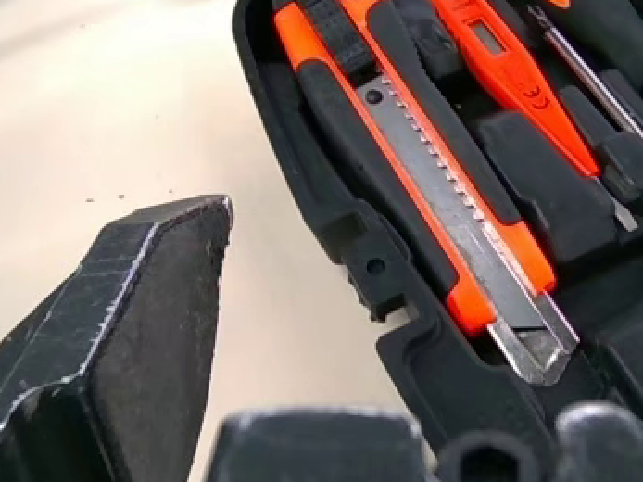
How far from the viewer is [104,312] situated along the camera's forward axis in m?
0.068

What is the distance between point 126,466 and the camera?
68 millimetres

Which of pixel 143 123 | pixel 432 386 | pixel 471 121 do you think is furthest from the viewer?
pixel 143 123

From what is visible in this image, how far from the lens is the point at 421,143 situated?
0.200m

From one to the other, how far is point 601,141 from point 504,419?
0.277 ft

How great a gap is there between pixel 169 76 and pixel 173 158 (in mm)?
36

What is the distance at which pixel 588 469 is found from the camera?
4.8 centimetres

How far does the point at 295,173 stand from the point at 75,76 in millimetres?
108

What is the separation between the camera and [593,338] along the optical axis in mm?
176

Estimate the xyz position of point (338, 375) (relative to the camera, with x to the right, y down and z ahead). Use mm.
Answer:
(5, 35, 197)

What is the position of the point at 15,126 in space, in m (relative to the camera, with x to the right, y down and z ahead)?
(-0.101, -0.038, 0.256)

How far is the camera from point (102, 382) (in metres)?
0.064

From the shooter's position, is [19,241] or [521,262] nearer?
[521,262]

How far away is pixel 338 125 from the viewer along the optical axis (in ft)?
0.675

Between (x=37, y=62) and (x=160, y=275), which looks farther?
(x=37, y=62)

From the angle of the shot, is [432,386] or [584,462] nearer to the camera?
[584,462]

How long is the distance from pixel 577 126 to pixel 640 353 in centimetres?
7.0

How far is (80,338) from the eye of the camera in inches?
2.57

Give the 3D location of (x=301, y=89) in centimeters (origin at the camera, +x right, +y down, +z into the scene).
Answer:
(-0.6, -4.5, 22.1)

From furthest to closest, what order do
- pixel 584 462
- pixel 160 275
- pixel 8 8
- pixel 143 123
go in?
pixel 8 8 > pixel 143 123 > pixel 160 275 > pixel 584 462

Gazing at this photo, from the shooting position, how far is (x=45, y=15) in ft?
0.928

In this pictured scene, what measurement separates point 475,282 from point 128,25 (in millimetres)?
169

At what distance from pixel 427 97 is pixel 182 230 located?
135 mm
